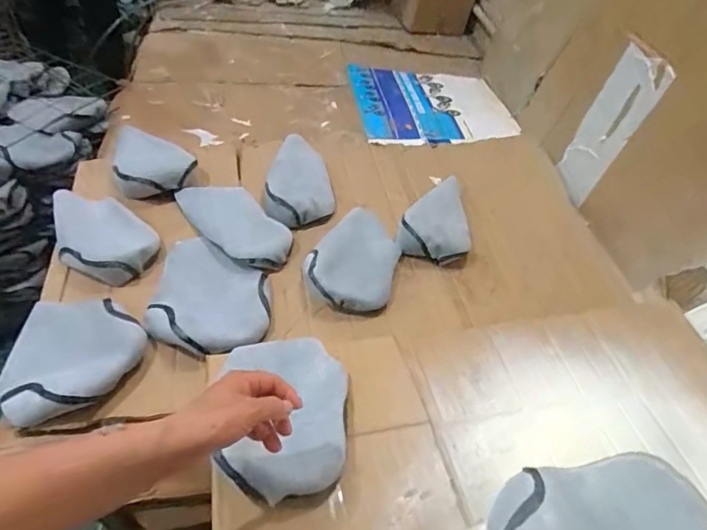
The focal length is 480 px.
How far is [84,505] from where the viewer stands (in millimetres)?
361

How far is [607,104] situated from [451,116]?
0.463m

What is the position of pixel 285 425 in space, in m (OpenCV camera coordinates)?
(-0.067, 0.159, 0.474)

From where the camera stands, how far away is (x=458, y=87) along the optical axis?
1.561 m

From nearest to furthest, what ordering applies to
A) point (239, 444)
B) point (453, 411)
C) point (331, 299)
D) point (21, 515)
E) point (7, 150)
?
point (21, 515), point (239, 444), point (453, 411), point (331, 299), point (7, 150)

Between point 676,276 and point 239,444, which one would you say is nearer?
point 239,444

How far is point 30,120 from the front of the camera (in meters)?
1.361

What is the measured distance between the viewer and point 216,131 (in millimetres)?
1296

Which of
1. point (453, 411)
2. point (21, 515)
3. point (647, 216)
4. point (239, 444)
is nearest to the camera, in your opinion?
point (21, 515)

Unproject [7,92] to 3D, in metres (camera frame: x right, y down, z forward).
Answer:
(-1.010, -0.503, 1.397)

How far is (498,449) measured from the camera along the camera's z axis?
2.084ft

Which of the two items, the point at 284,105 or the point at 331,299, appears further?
the point at 284,105

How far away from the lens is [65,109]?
55.45 inches

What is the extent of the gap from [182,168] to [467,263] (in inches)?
25.16

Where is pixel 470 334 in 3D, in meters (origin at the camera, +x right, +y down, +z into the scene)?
(0.191, 0.113, 0.785)

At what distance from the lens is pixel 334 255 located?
0.933 meters

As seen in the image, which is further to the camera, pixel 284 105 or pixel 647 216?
pixel 284 105

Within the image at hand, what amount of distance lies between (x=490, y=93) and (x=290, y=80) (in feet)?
2.020

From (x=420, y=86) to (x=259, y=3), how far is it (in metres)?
0.772

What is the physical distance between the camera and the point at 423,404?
673mm

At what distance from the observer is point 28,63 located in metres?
1.566

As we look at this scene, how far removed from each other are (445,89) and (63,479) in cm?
151.2

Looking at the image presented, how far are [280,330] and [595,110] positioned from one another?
92.9 centimetres
